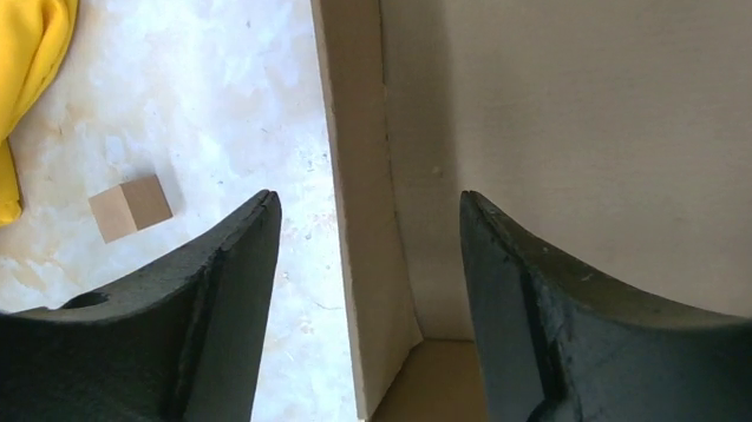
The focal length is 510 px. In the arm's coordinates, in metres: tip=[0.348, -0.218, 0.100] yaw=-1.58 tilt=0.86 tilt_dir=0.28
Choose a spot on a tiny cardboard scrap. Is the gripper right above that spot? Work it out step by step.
Tiny cardboard scrap: at (129, 206)
Going straight down, the gripper lands at: (426, 174)
Gap right in the picture ≈ -0.144 m
Gap up in the picture ≈ -0.019 m
Picture right, in the arm's axes = (cos(yaw), sin(yaw)) = (cos(-1.58), sin(-1.58)) = (-0.009, -1.000)
Picture up, in the arm's axes = (-sin(yaw), cos(yaw)) = (1.000, -0.009)
Move = gap right · picture right + gap up · picture up = -0.144 · (-0.009, -1.000) + (-0.019) · (1.000, -0.009) = (-0.018, 0.144) m
Target = tip + move = (0.348, -0.218) + (-0.018, 0.144) = (0.330, -0.074) m
Distance to move = √((-0.018)² + 0.144²) = 0.145 m
Lined up (within 0.02 m)? 0.145 ≥ 0.02, so no
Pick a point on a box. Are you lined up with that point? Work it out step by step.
Box: at (587, 20)
Going straight down, the gripper lands at: (426, 174)
Gap right in the picture ≈ 0.063 m
Gap up in the picture ≈ 0.063 m
Picture right, in the arm's axes = (cos(yaw), sin(yaw)) = (cos(-1.58), sin(-1.58)) = (-0.009, -1.000)
Picture up, in the arm's axes = (-sin(yaw), cos(yaw)) = (1.000, -0.009)
Move = gap right · picture right + gap up · picture up = 0.063 · (-0.009, -1.000) + 0.063 · (1.000, -0.009) = (0.062, -0.064) m
Target = tip + move = (0.348, -0.218) + (0.062, -0.064) = (0.410, -0.282) m
Distance to move = √(0.062² + (-0.064)²) = 0.089 m
Lined up (within 0.02 m)? 0.089 ≥ 0.02, so no
